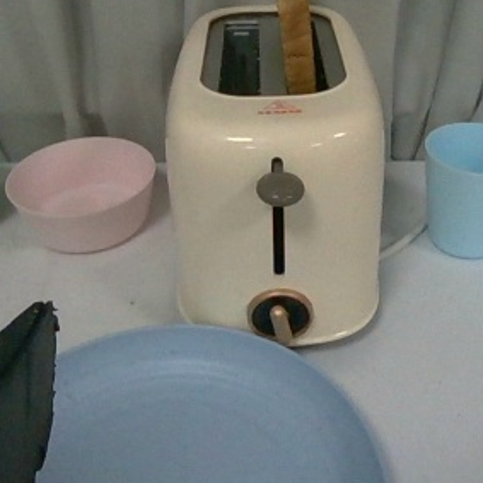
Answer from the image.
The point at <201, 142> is 15.2 cm above the table.
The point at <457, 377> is 0.0 cm above the table.
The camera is 33.5 cm above the table.
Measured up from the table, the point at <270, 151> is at 15.1 cm.
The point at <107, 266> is 0.0 cm above the table.
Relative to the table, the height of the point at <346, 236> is 9.4 cm.
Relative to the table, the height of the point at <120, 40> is 13.3 cm.
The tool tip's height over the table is 26.4 cm.
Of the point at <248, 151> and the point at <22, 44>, the point at <22, 44> is lower.
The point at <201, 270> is 6.9 cm above the table.
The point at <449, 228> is 2.6 cm above the table.
